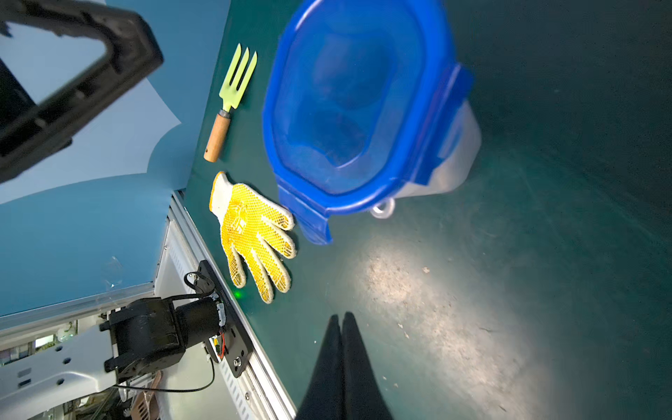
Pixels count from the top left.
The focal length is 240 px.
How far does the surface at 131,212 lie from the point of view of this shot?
The surface at 131,212 has a depth from the camera of 0.543 m.
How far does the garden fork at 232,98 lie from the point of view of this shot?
The garden fork at 232,98 has a depth from the camera of 0.402 m.
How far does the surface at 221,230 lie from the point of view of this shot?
The surface at 221,230 has a depth from the camera of 0.424 m.
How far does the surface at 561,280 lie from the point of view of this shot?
The surface at 561,280 has a depth from the camera of 0.157 m.
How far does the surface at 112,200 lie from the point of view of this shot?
The surface at 112,200 has a depth from the camera of 0.506 m.
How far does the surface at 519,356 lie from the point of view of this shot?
The surface at 519,356 has a depth from the camera of 0.170 m.
